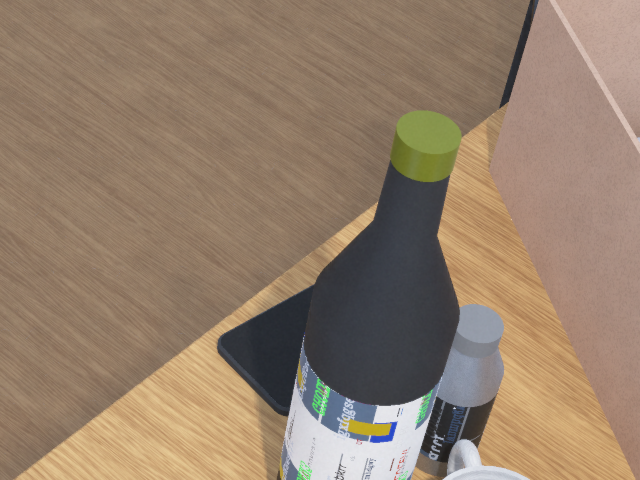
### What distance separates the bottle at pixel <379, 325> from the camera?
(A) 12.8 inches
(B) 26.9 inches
(B) 26.9 inches

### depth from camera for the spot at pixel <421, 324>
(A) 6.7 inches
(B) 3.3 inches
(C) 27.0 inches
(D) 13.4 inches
(C) 27.0 inches

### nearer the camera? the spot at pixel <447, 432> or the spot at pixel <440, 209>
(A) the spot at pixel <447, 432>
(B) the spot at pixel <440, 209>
(B) the spot at pixel <440, 209>

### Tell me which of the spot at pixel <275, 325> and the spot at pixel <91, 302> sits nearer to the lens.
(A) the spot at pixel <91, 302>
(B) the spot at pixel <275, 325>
(B) the spot at pixel <275, 325>

